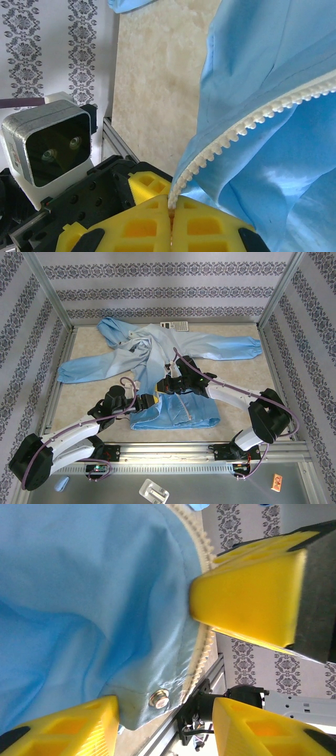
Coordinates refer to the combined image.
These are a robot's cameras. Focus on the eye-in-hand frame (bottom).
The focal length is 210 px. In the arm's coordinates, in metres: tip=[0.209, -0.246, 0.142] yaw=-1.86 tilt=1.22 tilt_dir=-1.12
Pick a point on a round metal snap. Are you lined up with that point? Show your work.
Round metal snap: at (158, 698)
Where the gripper would land if lowered straight down: (160, 706)
Offset right in the picture: about -0.005 m
Offset up in the picture: about 0.004 m
Picture right, in the arm's axes = (cos(yaw), sin(yaw)) = (cos(-1.86), sin(-1.86)) = (-0.285, -0.958)
Picture up, in the arm's axes = (-sin(yaw), cos(yaw)) = (0.958, -0.285)
Move = offset right * picture right + offset up * picture up = -0.005 * (-0.285, -0.958) + 0.004 * (0.958, -0.285) = (0.005, 0.004) m
Goal = tip + move = (0.209, -0.246) + (0.005, 0.004) = (0.214, -0.242) m
Length of the move = sqrt(0.005^2 + 0.004^2) = 0.006 m
Lined up (within 0.02 m)? 0.006 < 0.02, so yes
